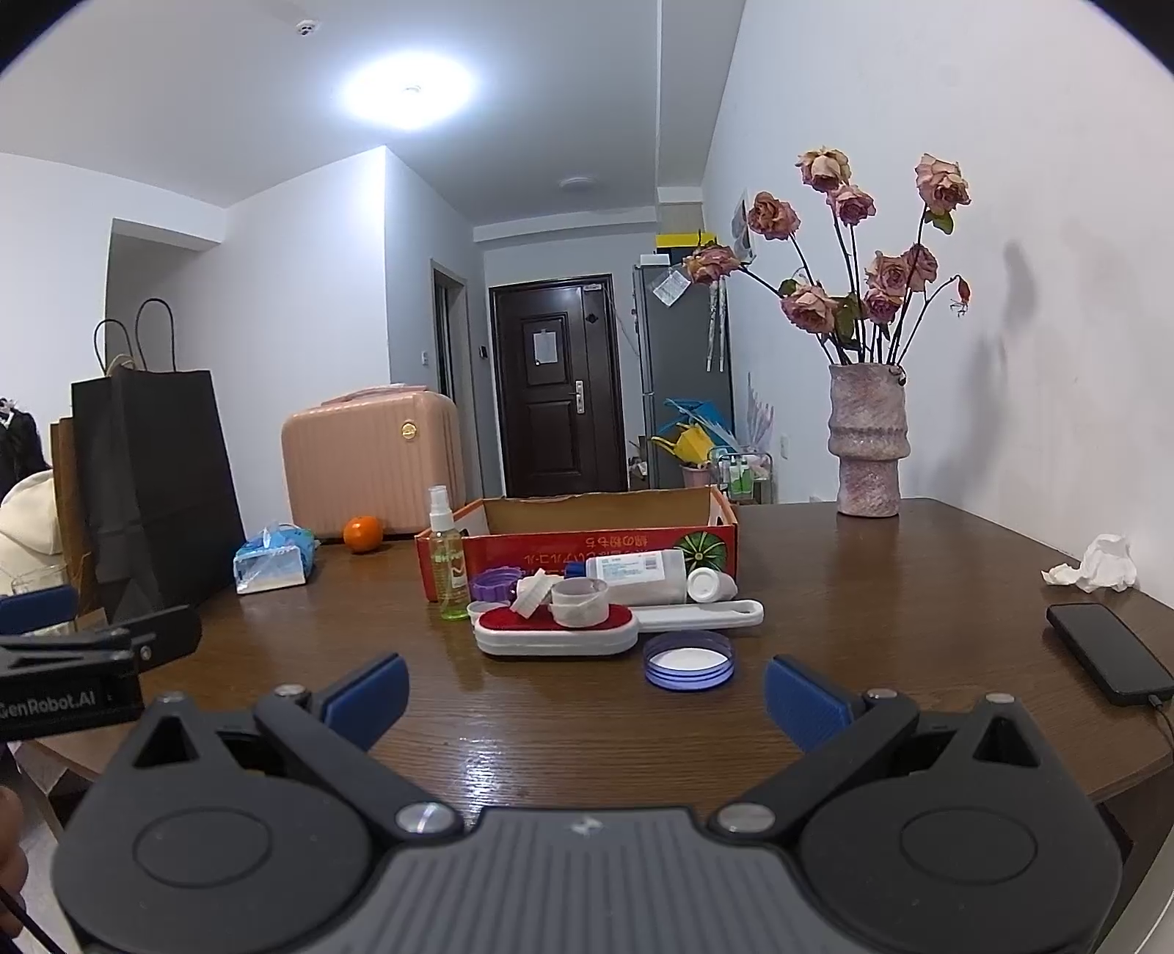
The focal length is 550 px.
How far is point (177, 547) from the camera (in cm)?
55.7
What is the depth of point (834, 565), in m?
0.58
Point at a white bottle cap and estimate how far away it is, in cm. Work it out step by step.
Location: (438, 494)
Edge pixels: (434, 486), (443, 531)
Apparent size = √((443 - 434)² + (531 - 486)²) = 46 px
Actual size ≈ 4.2 cm
Distance = focal length · actual size / apparent size = 550 · 4.2 / 46 = 50.2 cm
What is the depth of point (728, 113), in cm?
206.5
